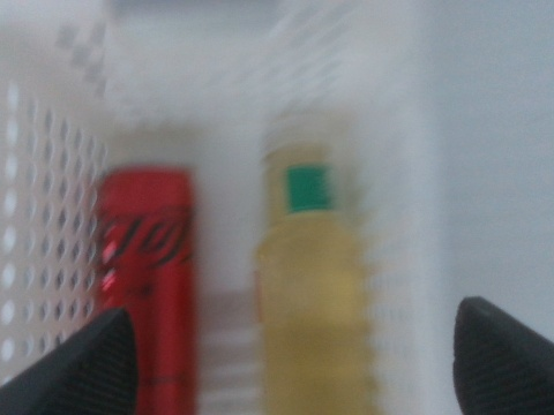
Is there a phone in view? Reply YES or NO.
NO
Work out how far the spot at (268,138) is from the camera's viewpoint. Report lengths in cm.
31.2
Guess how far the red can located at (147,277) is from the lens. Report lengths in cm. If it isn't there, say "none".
26.0
